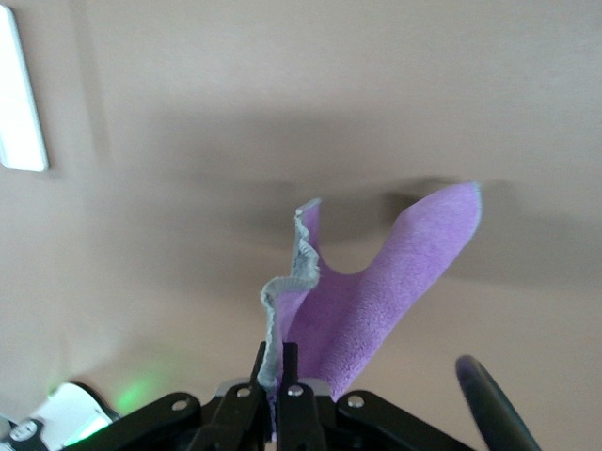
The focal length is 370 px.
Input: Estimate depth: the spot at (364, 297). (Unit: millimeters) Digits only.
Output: 223
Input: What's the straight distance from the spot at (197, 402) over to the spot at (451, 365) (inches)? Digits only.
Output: 15.9
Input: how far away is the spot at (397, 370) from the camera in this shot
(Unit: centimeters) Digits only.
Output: 46.6
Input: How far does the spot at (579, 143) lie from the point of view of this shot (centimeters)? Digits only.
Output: 32.5
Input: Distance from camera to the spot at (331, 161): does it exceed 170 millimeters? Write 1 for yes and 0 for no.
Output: 1
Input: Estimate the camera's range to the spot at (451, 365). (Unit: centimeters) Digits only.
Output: 43.6
